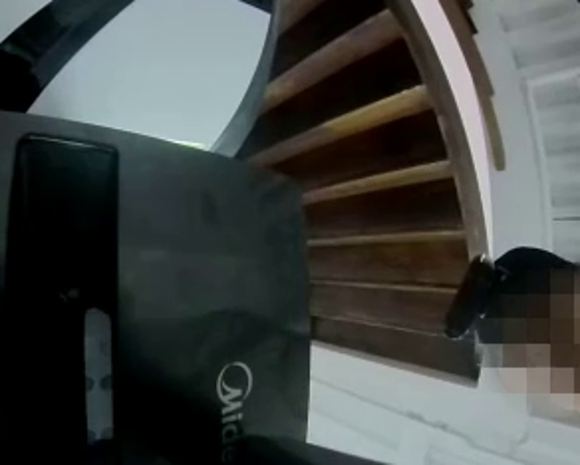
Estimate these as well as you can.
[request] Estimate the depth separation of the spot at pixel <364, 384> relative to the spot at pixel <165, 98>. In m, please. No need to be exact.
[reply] 1.5
